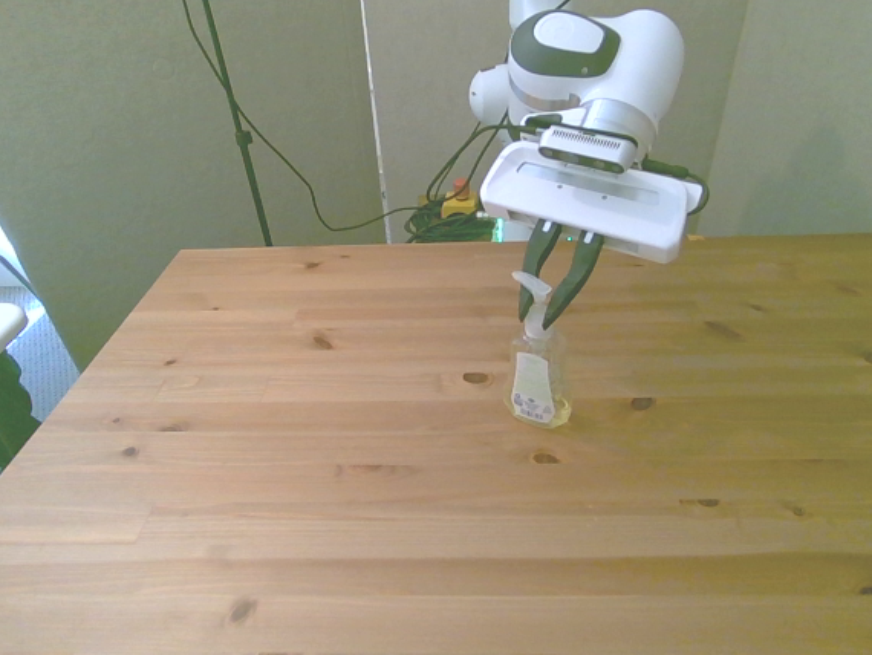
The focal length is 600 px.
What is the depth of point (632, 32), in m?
0.602
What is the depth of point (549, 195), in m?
0.584
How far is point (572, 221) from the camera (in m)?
0.567
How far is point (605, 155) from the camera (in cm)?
57.1
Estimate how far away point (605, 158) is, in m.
0.571
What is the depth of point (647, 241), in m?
0.539
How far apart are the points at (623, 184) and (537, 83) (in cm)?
13.8
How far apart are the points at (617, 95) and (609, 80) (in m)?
0.022
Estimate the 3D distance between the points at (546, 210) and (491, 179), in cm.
6.8
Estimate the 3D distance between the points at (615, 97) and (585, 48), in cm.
5.7
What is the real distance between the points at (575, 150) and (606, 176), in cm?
4.2
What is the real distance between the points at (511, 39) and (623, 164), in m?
0.177
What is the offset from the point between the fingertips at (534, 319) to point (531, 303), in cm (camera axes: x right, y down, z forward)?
-0.2, -1.4, 0.4
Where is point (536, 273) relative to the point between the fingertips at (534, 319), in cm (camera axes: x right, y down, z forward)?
0.2, -4.3, 0.6
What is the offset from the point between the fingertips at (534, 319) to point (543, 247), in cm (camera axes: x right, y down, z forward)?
1.1, -6.8, 1.4
